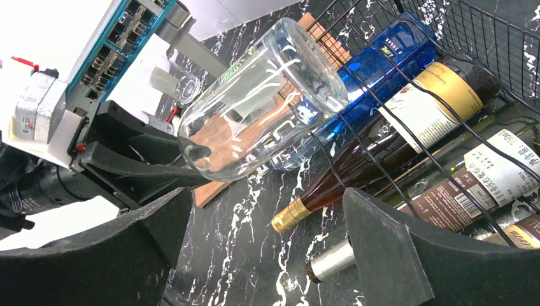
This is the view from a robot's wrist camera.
Estimate the camera-relative 3D coordinates of the wine bottle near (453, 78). Units: m. Axes: x right, y down, z forward.
(0.190, -0.081, 0.285)
